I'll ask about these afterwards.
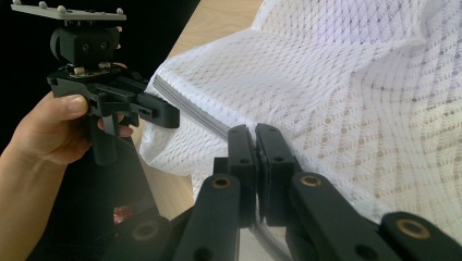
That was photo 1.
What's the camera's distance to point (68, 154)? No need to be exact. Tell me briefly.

About 0.24 m from the camera.

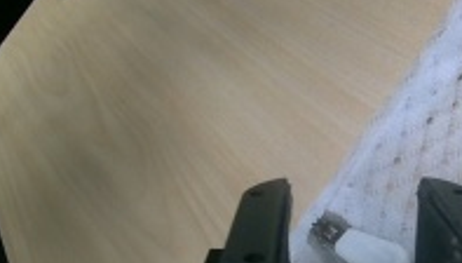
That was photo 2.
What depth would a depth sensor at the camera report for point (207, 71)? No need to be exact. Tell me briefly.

About 0.22 m from the camera.

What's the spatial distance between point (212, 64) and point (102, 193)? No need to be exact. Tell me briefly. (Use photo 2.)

My estimate is 0.07 m.

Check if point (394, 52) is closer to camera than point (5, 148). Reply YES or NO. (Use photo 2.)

YES

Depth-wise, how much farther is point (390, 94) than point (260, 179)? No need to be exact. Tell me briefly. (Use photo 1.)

Just about 0.06 m.

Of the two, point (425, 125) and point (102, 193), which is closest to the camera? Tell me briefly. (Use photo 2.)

The nearer one is point (425, 125).

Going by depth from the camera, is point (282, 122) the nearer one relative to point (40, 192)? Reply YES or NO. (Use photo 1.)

YES

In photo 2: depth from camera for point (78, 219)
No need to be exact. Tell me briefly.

About 0.24 m.

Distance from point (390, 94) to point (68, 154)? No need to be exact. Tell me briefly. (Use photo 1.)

Around 0.28 m, point to point.

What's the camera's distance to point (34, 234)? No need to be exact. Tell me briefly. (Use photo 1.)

I'd say 0.28 m.

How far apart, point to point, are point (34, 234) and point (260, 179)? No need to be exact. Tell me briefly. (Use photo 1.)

Estimated: 0.33 m.

